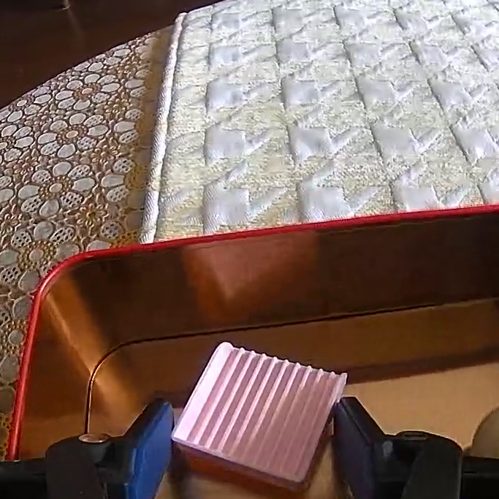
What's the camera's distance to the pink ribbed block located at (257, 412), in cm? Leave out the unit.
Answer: 16.0
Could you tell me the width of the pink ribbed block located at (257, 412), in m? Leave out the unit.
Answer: 0.041
